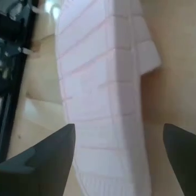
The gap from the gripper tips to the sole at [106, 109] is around 3.7 centimeters.
